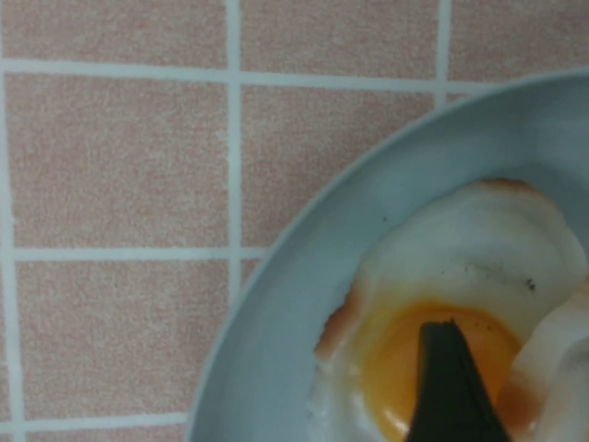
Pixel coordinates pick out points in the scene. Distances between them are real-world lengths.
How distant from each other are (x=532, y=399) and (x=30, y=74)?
128mm

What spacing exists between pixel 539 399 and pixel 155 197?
0.095 metres

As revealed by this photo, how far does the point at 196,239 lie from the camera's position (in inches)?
5.29

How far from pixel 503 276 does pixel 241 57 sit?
0.082 m

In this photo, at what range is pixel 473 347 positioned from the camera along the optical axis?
0.134 m

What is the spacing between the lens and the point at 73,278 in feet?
0.432

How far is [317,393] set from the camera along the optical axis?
13.5 cm

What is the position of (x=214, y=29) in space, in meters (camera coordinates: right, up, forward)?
(-0.018, 0.044, 0.129)

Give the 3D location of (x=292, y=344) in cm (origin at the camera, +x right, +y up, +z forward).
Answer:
(-0.1, -3.0, 13.5)

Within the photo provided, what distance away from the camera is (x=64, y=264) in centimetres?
13.1

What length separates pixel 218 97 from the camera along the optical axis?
13.1 cm

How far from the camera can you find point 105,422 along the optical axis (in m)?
0.137

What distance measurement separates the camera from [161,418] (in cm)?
13.8

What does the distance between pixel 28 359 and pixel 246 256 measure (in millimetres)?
56

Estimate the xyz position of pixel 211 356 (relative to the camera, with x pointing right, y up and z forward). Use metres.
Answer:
(-0.018, -0.030, 0.125)

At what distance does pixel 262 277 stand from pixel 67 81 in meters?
0.061

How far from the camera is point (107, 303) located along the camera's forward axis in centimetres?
13.3

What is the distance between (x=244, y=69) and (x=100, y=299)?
64mm
